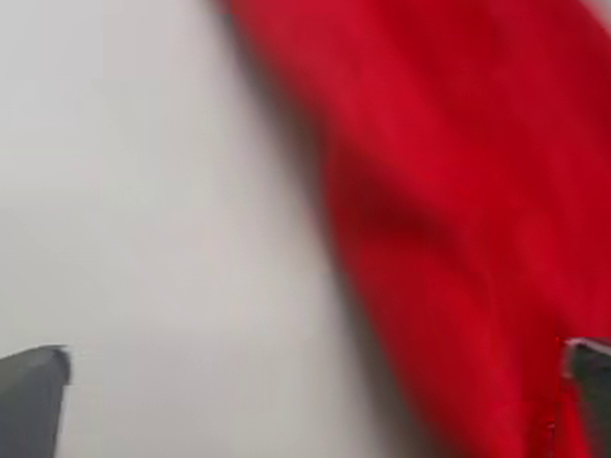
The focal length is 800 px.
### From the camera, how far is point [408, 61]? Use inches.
10.3 inches from the camera.

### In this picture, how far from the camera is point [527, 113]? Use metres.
0.257 metres, roughly.

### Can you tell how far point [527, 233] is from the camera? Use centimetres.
About 21.8 centimetres.

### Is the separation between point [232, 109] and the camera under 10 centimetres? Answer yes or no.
No.

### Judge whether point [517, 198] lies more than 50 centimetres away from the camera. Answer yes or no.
No.

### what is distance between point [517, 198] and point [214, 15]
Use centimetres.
It's about 10.8 centimetres.

